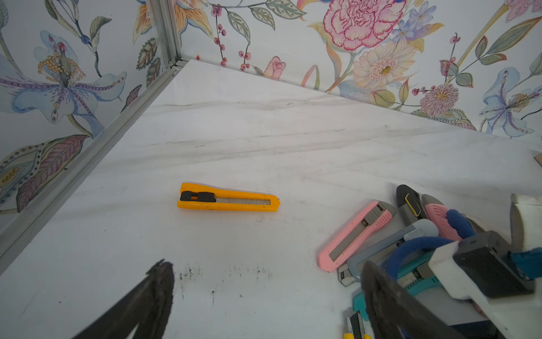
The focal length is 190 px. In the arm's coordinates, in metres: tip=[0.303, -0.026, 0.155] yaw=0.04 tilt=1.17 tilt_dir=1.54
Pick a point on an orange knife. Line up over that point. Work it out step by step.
Orange knife: pixel (227, 197)
Spot straight below the gripper: (245, 305)
Offset right in the image: about -0.036 m
Offset up in the image: about 0.117 m
Image right, in the arm's axes = (cos(yaw), sin(yaw)) = (cos(0.04), sin(0.04)) = (0.999, 0.040)
Image up, in the arm's axes = (-sin(yaw), cos(yaw)) = (-0.040, 0.999)
Move = offset right * image right + offset up * image up = -0.036 * (0.999, 0.040) + 0.117 * (-0.040, 0.999) = (-0.041, 0.115) m
Target = tip + move = (0.303, -0.026) + (-0.041, 0.115) = (0.262, 0.089) m
Length of the move = sqrt((-0.041)^2 + 0.115^2) = 0.122 m
Lined up to begin with (within 0.02 m)? 0.122 >= 0.02, so no
